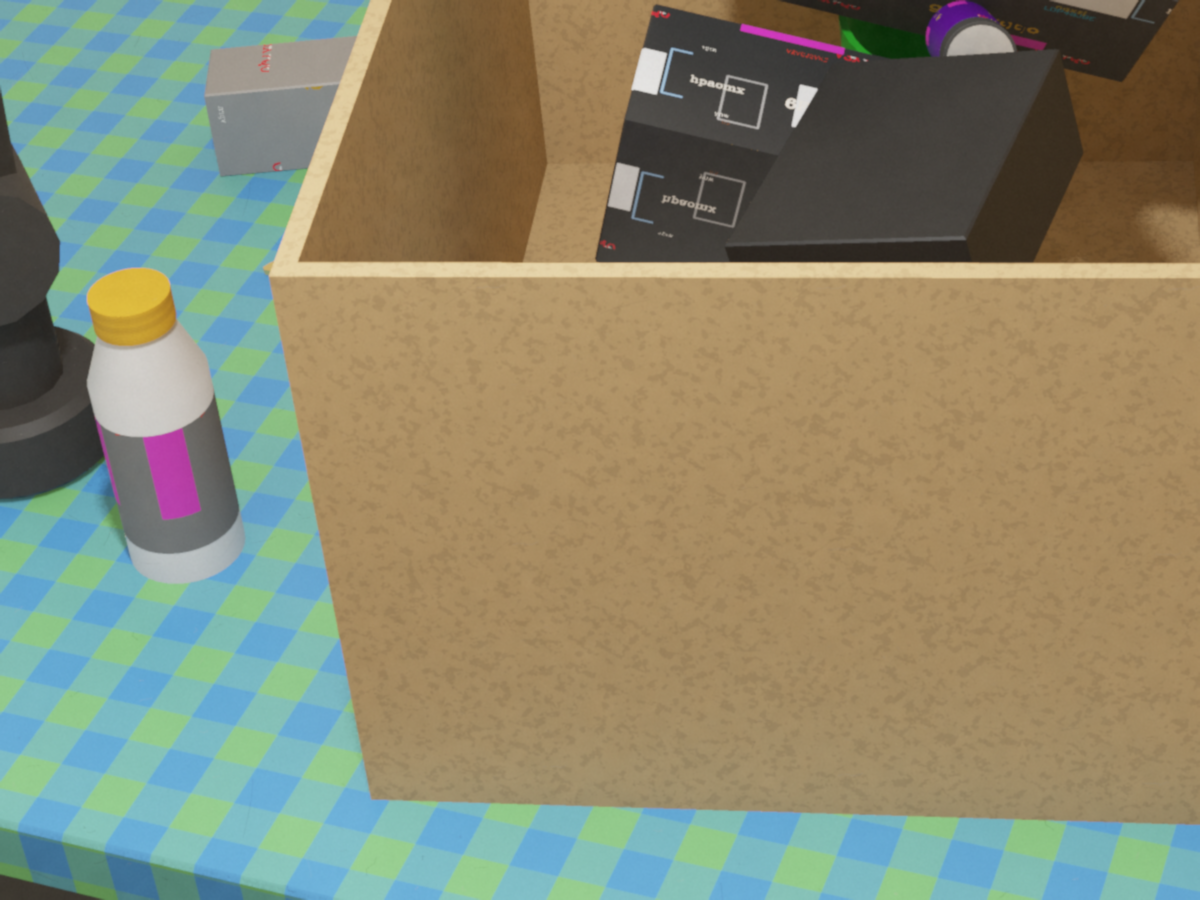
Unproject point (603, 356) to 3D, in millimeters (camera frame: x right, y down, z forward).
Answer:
(1, -28, 813)

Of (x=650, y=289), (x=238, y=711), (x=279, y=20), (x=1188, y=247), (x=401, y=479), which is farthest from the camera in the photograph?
(x=279, y=20)

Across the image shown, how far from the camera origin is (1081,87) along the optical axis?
1.187m

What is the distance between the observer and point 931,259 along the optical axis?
843 mm

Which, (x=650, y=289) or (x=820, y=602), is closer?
(x=650, y=289)

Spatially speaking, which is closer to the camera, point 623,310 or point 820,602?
point 623,310

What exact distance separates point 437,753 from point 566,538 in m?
0.110

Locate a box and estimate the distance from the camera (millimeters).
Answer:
[919,164], 873 millimeters

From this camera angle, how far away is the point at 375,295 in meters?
0.809

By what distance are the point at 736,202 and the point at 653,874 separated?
0.795 feet

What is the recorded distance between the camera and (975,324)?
0.789 meters

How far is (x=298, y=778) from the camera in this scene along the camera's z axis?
3.142 ft

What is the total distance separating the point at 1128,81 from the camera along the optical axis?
46.54 inches

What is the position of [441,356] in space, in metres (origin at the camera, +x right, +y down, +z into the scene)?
(-0.047, -0.028, 0.821)

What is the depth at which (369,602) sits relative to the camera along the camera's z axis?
0.888 meters

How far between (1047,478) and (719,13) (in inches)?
16.60

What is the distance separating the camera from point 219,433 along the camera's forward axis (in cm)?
102.4

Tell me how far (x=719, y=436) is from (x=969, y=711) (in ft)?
0.441
